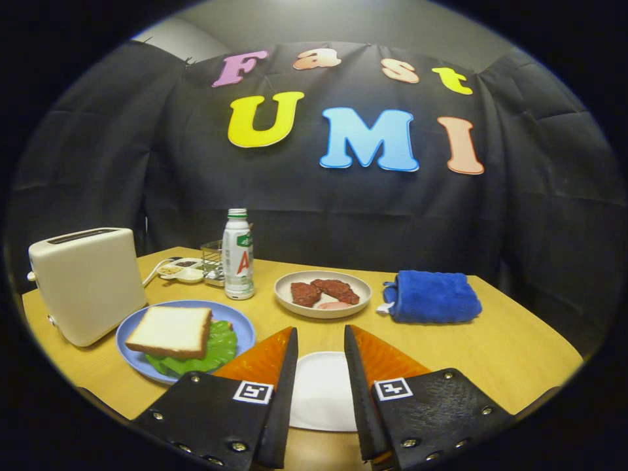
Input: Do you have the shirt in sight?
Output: no
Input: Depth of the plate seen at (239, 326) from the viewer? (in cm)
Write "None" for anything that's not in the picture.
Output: Roughly 27.5 cm from the viewpoint.
